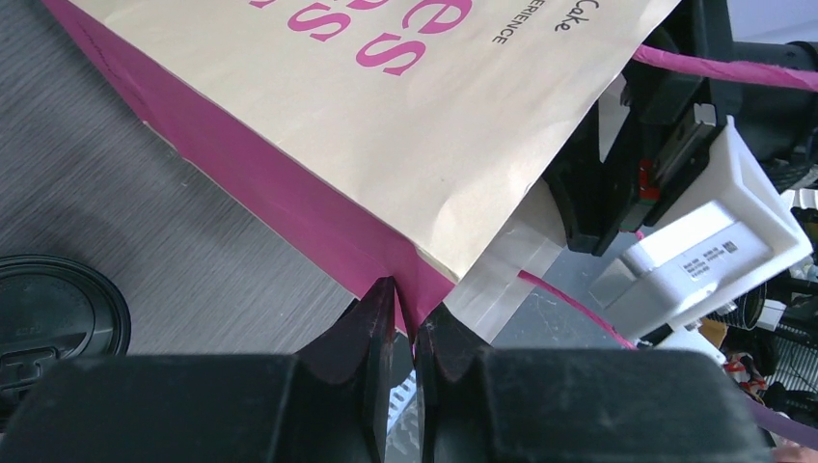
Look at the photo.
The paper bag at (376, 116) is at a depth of 13 centimeters.
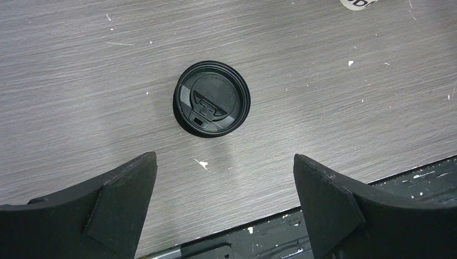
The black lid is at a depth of 29 centimeters.
